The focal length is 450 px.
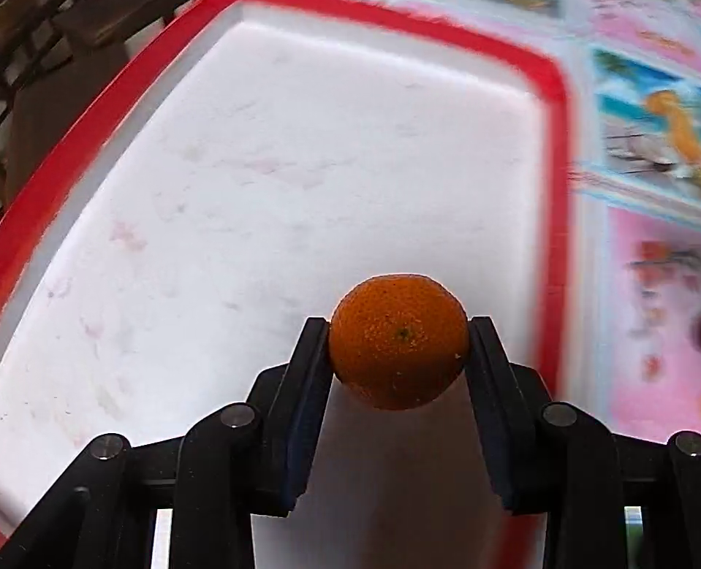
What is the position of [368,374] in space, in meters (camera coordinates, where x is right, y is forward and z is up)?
(0.004, 0.107, -0.022)

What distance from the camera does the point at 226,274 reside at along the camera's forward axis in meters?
0.169

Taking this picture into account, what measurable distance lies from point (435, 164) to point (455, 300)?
0.333 feet

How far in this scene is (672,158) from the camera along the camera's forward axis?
211mm

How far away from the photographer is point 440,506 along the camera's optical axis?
5.34 inches

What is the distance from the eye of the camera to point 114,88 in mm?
176

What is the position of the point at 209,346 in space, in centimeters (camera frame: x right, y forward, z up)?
(-5.1, 15.7, -2.3)

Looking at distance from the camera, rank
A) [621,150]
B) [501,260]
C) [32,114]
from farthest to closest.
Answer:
[32,114]
[621,150]
[501,260]

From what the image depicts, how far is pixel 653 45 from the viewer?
0.267 meters

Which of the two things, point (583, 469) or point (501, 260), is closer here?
point (583, 469)

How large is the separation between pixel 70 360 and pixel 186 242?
6.9cm

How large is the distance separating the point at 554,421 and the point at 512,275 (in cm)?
10.7

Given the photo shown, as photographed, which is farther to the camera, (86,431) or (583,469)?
(86,431)

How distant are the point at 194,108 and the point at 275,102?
43 mm

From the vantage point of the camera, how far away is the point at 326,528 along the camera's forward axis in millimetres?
132

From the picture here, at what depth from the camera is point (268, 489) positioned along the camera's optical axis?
0.071 m

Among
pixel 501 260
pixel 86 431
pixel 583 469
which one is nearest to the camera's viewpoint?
pixel 583 469

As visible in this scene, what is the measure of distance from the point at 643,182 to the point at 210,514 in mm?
245

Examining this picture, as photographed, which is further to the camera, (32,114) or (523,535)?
(32,114)

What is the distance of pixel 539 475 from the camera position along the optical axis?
7.0 centimetres

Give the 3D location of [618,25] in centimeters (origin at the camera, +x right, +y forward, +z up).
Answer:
(22.1, 27.8, 20.9)

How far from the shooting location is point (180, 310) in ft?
0.532

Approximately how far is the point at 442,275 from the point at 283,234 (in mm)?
65
